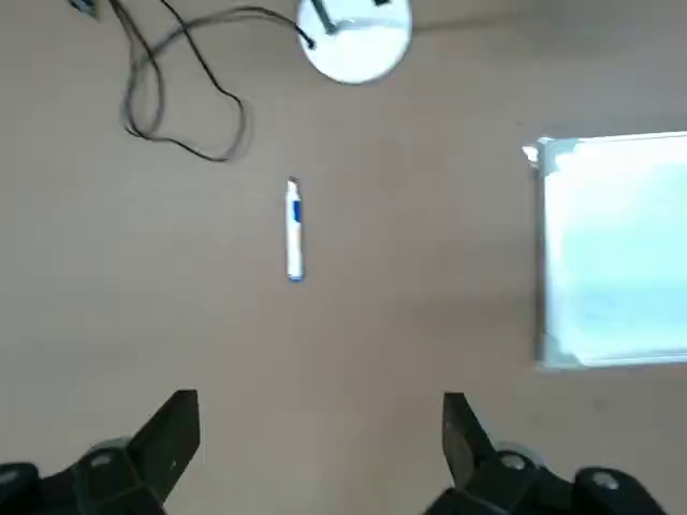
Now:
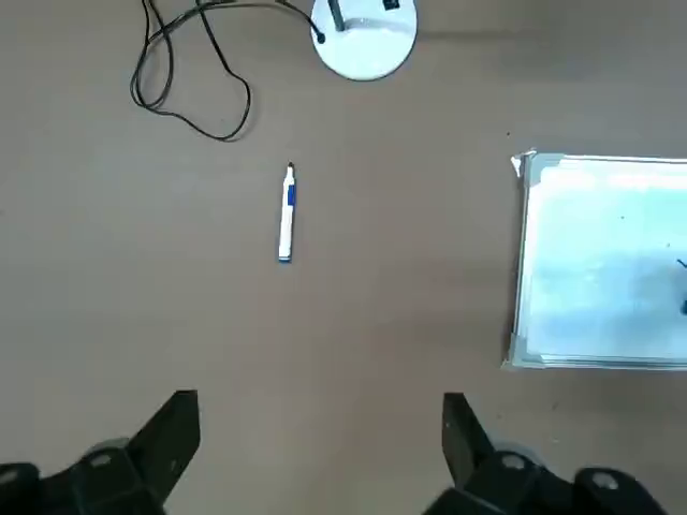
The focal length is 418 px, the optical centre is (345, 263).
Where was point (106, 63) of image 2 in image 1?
[96, 95]
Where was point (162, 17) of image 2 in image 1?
[148, 43]
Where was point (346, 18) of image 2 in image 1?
[335, 21]
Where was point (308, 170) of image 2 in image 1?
[312, 182]
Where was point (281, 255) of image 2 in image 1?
[292, 275]
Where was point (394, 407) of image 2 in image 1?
[424, 420]
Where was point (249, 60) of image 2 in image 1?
[239, 76]
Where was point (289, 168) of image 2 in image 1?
[290, 183]
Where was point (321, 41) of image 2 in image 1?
[311, 47]
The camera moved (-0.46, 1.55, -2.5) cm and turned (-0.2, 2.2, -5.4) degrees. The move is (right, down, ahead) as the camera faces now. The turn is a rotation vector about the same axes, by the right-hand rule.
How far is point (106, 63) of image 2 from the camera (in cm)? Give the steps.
In image 1: (96, 95)
Lens distortion: small
With the camera's turn undone = (96, 95) rotated by (0.2, -2.2, 5.4) degrees = (91, 65)
Shift in x = 91 - 106 = -15 px
Pixels from centre = 91 - 345 = -254 px
Depth = (focal length * move right - pixels from centre * move ahead) / shift = (418 * (-0.46) - (-254) * (-2.5)) / (-15) = (-192.28 - 635) / (-15) = -827.28 / (-15) = 55.2 cm
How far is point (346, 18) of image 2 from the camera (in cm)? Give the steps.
In image 1: (335, 21)
Lens distortion: small
With the camera's turn undone = (335, 21) rotated by (0.2, -2.2, 5.4) degrees = (342, 18)
Shift in x = 342 - 346 = -4 px, too small to triangulate
Depth by eye ~ 53.8 cm
